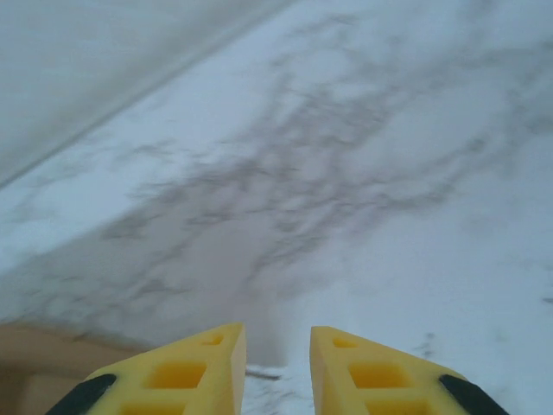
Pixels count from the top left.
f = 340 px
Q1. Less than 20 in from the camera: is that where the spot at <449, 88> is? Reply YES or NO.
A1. YES

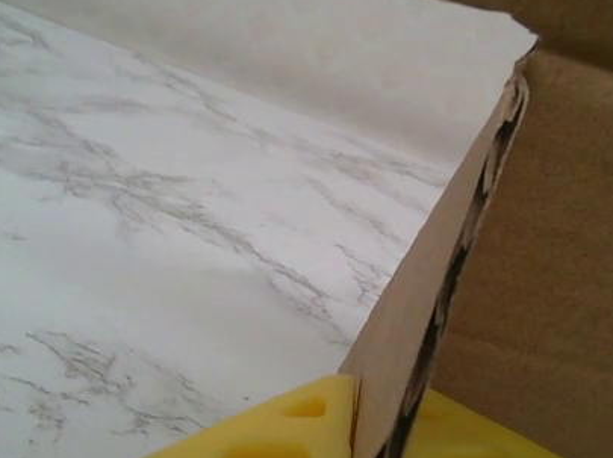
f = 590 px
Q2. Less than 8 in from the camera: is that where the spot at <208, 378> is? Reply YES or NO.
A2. NO

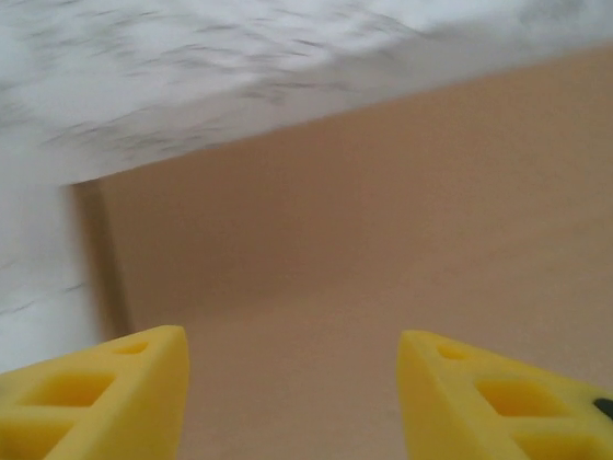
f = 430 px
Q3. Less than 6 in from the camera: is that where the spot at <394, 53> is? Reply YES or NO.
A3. NO

